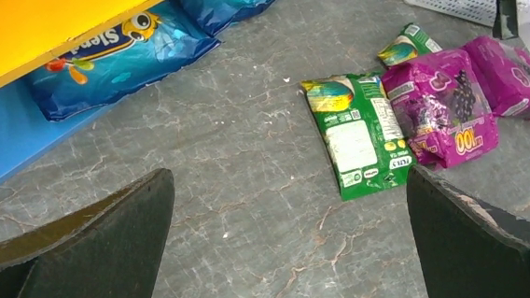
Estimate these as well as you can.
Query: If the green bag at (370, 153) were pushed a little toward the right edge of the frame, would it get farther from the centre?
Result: yes
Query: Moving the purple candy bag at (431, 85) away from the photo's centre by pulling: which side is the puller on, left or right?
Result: right
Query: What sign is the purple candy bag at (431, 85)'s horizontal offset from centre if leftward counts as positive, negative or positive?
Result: negative
